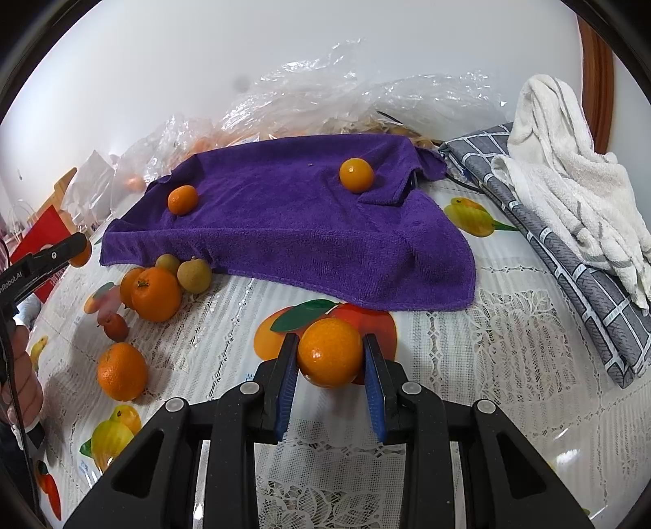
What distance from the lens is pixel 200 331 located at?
0.498 feet

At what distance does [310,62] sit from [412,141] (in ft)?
0.637

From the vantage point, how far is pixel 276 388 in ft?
0.249

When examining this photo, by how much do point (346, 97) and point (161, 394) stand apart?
1.280ft

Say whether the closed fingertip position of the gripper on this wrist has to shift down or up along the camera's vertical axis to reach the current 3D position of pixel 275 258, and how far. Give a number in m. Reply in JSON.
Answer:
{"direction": "up", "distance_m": 0.049}

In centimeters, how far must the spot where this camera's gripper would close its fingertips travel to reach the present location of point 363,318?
2.8

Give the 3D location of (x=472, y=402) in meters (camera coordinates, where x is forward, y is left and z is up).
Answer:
(0.102, -0.072, -0.064)

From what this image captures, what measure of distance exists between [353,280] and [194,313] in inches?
4.61

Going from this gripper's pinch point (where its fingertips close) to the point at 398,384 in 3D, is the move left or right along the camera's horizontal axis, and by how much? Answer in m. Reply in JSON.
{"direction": "right", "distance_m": 0.022}

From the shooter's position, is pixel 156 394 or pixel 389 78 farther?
pixel 389 78

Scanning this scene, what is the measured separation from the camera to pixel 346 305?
0.153 m

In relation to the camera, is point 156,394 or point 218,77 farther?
point 218,77

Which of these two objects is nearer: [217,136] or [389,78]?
[389,78]

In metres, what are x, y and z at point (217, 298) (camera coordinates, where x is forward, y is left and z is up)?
(0.170, 0.082, -0.015)

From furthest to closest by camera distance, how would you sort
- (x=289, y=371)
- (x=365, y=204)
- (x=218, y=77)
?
(x=218, y=77) > (x=365, y=204) > (x=289, y=371)

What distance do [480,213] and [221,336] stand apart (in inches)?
9.57

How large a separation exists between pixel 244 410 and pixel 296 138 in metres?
0.321

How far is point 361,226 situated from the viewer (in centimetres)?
19.6

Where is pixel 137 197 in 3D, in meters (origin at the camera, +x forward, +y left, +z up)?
(0.363, 0.377, 0.156)

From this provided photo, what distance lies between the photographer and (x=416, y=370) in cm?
12.0

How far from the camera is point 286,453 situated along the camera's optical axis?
9.8 centimetres

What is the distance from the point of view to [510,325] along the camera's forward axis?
12.6cm

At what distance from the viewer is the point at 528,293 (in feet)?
0.453

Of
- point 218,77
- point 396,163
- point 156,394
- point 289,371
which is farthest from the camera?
point 218,77

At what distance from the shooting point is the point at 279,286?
0.171 m

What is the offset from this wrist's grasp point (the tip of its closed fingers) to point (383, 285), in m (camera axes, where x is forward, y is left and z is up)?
(0.011, -0.029, 0.032)

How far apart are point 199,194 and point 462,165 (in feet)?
1.087
